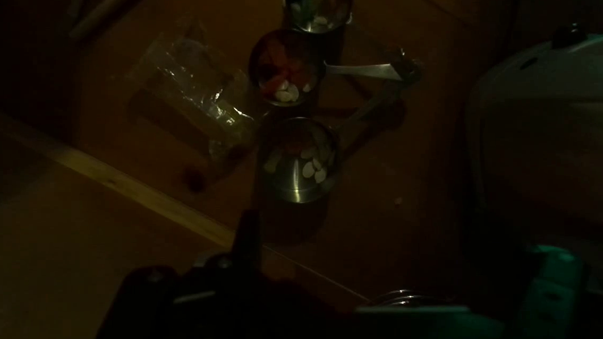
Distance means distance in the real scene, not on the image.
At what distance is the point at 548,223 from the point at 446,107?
5.58 inches

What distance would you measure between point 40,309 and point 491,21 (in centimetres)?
43.7

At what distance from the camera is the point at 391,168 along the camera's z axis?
0.417 metres

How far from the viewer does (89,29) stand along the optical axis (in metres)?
0.383

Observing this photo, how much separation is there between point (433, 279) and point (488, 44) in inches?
10.17

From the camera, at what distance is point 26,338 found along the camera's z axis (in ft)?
0.711

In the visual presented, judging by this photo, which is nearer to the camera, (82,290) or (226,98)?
(82,290)

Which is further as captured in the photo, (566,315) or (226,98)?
(226,98)

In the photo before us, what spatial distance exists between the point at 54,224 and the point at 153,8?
21.9 cm

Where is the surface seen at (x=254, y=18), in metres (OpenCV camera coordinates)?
(-0.046, -0.147, 0.380)

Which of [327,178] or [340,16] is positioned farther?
[327,178]

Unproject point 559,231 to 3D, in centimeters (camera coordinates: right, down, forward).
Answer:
(21.2, 5.1, 32.4)

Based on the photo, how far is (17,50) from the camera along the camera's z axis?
0.389 meters

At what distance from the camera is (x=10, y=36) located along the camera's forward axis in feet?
1.263

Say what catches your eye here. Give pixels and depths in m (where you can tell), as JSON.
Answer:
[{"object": "crumpled clear plastic wrapper", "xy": [202, 88]}, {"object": "toaster", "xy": [552, 123], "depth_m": 0.291}]

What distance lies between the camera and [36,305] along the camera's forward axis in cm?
23.6

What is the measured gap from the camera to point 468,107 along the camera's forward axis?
37.1 cm

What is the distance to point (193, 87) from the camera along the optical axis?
373 millimetres
